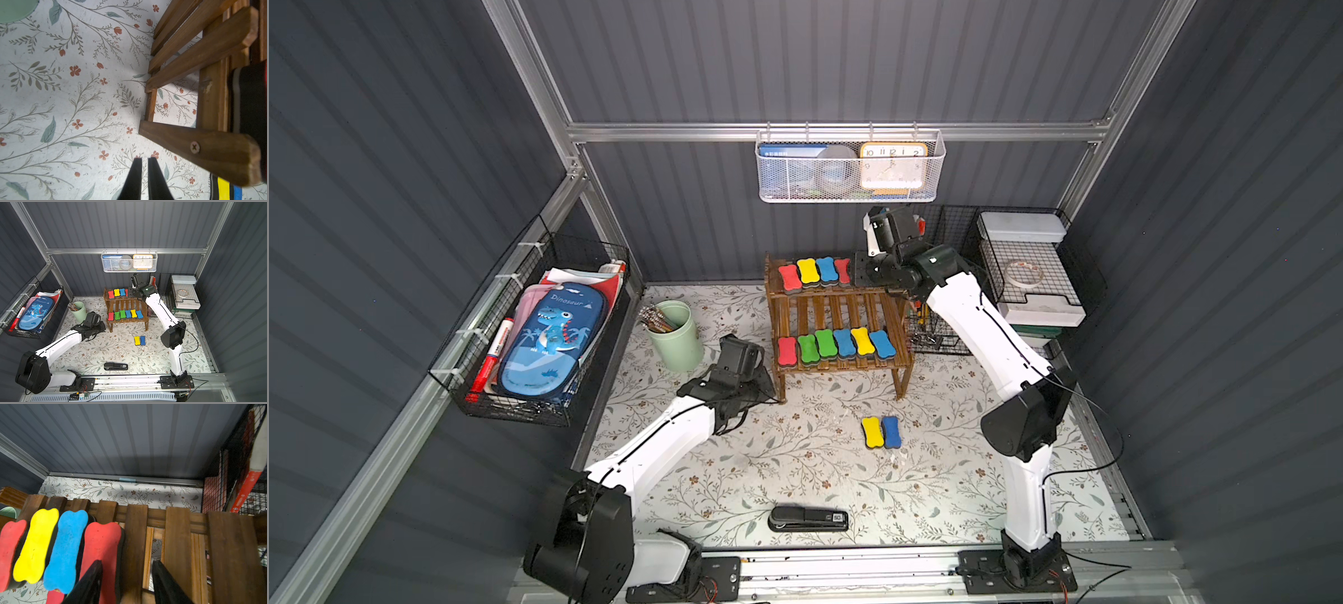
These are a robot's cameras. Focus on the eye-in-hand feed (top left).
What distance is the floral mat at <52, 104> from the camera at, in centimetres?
Around 17.6 cm
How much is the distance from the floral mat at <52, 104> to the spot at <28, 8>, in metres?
Around 0.131 m
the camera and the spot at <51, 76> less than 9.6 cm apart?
No
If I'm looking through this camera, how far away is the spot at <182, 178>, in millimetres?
Around 221 mm
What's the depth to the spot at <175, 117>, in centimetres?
Around 23.1 cm
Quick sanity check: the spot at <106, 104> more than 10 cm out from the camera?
Yes
